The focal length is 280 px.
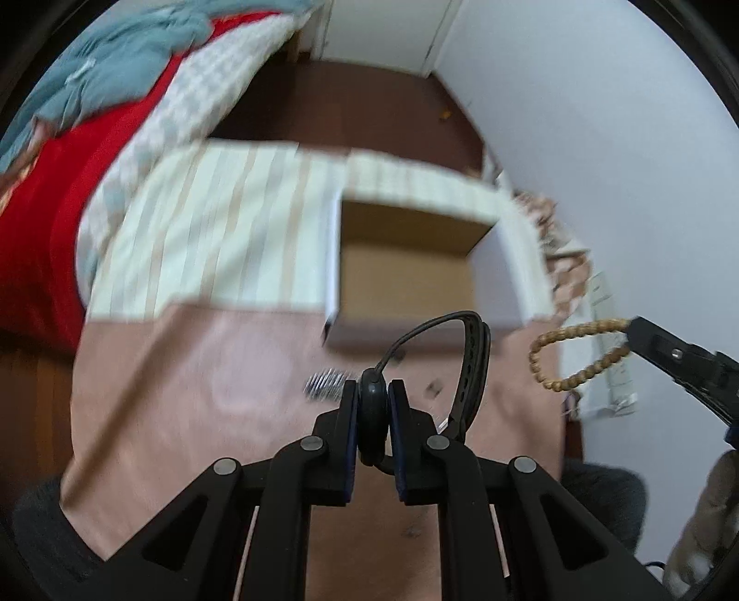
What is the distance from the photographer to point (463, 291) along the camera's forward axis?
308 millimetres

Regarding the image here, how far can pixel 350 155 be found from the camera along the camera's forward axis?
357 millimetres

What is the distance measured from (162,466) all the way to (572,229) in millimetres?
1147

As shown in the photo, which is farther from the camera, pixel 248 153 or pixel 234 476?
pixel 248 153

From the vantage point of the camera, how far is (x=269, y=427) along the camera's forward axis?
210 millimetres

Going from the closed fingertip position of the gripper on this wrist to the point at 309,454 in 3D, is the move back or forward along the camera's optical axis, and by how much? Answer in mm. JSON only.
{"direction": "back", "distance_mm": 58}

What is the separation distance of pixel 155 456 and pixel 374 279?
275 millimetres

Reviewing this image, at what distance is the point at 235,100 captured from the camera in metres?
0.442

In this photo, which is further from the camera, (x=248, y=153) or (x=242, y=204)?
(x=248, y=153)

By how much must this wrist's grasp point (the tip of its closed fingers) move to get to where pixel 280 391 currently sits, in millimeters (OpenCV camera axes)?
(-77, 31, 94)

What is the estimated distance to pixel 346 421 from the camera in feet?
0.298

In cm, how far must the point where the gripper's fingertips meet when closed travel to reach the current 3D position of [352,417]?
3.6

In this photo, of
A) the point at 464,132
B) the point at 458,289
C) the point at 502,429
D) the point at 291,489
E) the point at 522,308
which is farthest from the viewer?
the point at 464,132

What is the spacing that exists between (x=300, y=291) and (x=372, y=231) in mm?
97

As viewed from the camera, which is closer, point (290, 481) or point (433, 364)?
point (290, 481)

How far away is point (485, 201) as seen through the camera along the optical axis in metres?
0.384

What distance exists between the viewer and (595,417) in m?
0.646

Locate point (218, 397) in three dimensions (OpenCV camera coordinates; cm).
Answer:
(-13.0, 7.1, 20.7)

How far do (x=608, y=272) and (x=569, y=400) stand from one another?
0.410 metres

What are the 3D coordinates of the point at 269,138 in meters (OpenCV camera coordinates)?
(-0.426, -0.727, 0.962)

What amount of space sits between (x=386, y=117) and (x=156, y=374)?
59.91 inches

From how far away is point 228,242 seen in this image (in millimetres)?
250

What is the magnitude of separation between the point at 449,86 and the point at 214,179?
1.956 metres

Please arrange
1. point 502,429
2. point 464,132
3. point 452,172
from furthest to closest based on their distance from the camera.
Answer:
point 464,132 > point 452,172 > point 502,429

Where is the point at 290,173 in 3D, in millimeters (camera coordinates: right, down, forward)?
(-102, -176, 314)

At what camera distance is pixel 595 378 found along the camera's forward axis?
66.8cm

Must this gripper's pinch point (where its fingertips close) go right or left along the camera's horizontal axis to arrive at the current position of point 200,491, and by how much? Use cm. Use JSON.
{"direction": "left", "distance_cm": 4.4}
